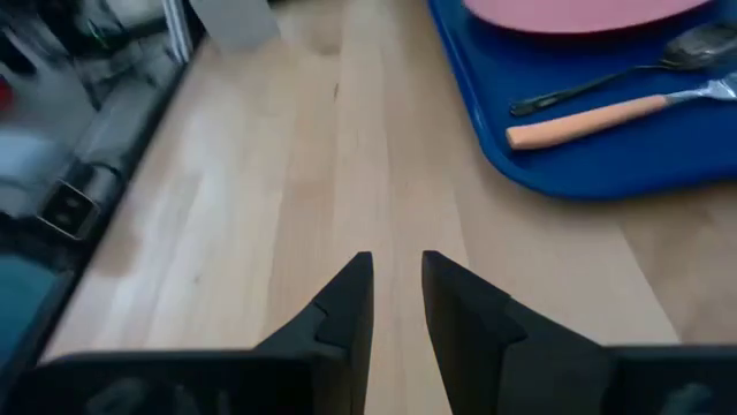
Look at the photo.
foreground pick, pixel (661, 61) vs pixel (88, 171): Pixel (661, 61)
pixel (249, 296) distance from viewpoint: 0.262 m
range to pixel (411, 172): 0.293 m
